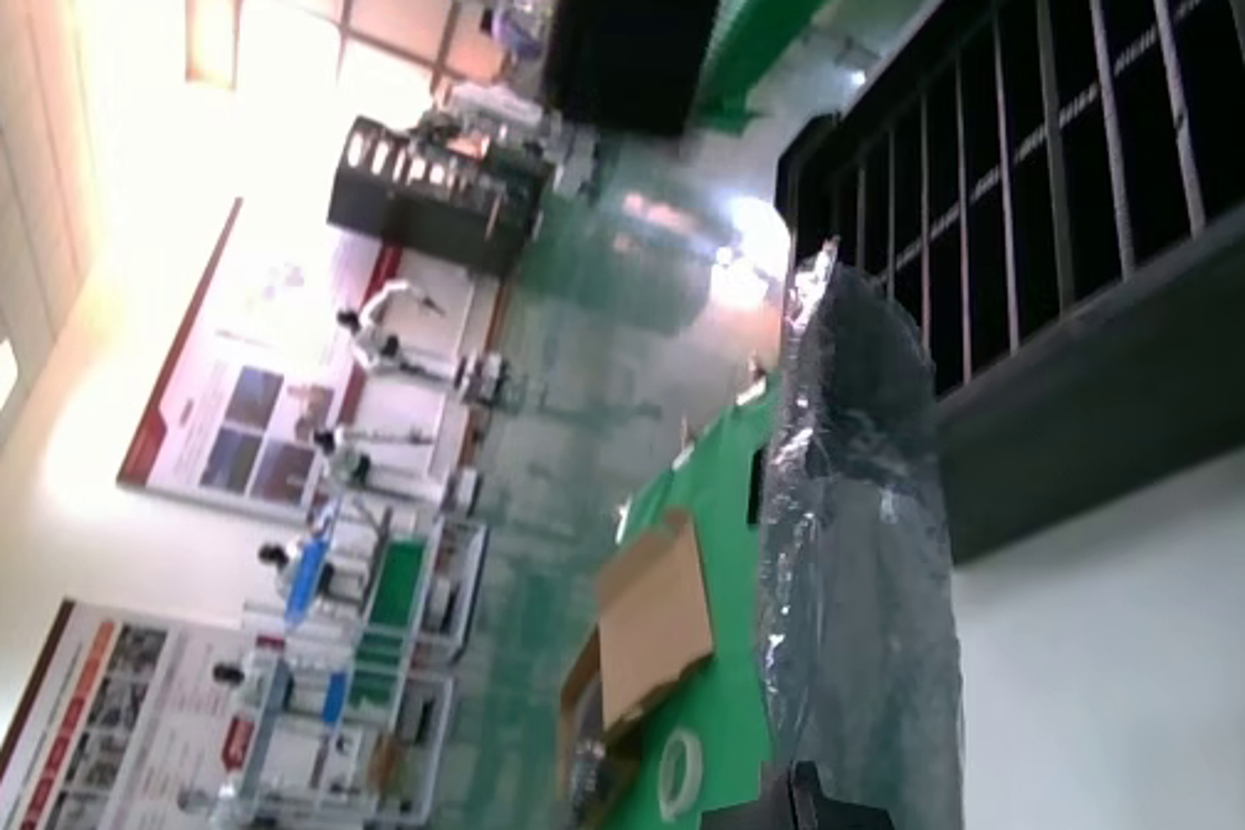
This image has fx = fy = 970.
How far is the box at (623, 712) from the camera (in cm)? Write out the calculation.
True size ≈ 43.1 cm
Edge pixels: (587, 829), (686, 513)
Apparent size = √((686 - 587)² + (829 - 513)²) = 331 px
Distance = focal length × true size / apparent size = 970 × 43.1 / 331 = 126.3 cm
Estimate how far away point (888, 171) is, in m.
0.70
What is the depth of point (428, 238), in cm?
815.0
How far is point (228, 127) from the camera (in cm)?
806.2
